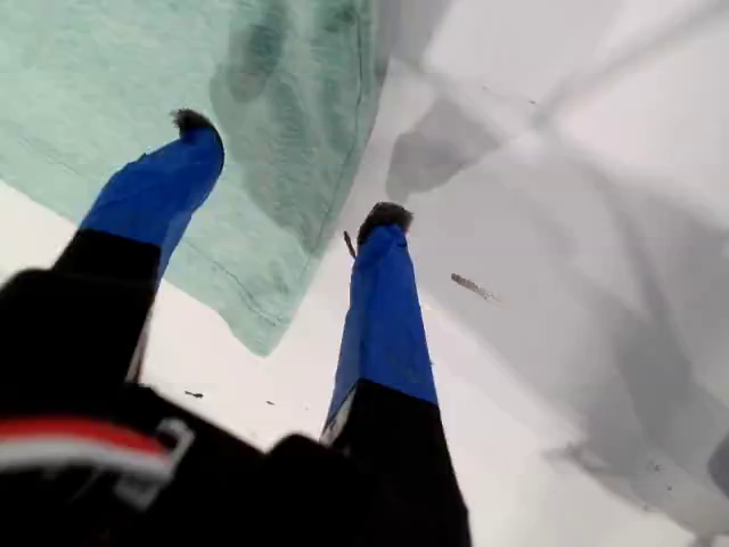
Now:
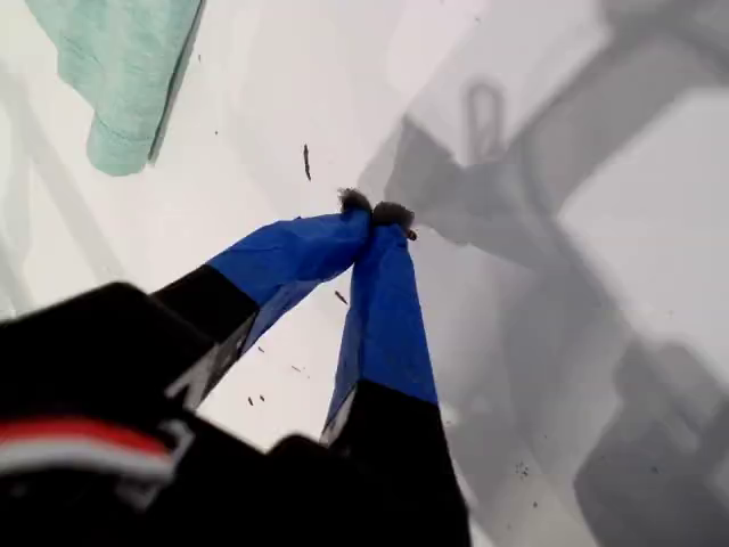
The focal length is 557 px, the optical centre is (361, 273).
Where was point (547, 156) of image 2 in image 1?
[628, 196]
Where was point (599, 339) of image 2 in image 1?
[710, 331]
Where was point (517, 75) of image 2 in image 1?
[582, 134]
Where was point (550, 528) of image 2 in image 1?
[691, 484]
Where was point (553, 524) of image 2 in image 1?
[693, 481]
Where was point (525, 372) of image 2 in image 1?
[642, 372]
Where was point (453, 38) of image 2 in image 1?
[504, 114]
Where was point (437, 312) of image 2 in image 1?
[539, 344]
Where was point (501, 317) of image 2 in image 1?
[608, 334]
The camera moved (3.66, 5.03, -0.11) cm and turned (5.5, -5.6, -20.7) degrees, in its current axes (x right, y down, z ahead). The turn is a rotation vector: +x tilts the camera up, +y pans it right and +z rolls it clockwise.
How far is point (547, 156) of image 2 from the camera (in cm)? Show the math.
Match in image 1: (628, 196)
Lens distortion: small
Without the rotation = (628, 196) rotated by (-5.5, 5.6, 20.7) degrees = (698, 361)
Shift in y = 361 - 156 = 205 px
Pixels from centre = 361 - 273 = 88 px
Depth = (focal length · move down - pixels from centre · move ahead) / shift = (557 · 5.03 - 88 · (-0.11)) / 205 = (2801.71 - (-9.68)) / 205 = 2811.39 / 205 = 13.7 cm
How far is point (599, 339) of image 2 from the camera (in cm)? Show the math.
Match in image 1: (710, 331)
Lens distortion: small
Without the rotation = (710, 331) rotated by (-5.5, 5.6, 20.7) degrees = (742, 533)
Shift in y = 533 - 339 = 194 px
Pixels from centre = 533 - 273 = 260 px
Depth = (focal length · move down - pixels from centre · move ahead) / shift = (557 · 5.03 - 260 · (-0.11)) / 194 = (2801.71 - (-28.6)) / 194 = 2830.31 / 194 = 14.6 cm
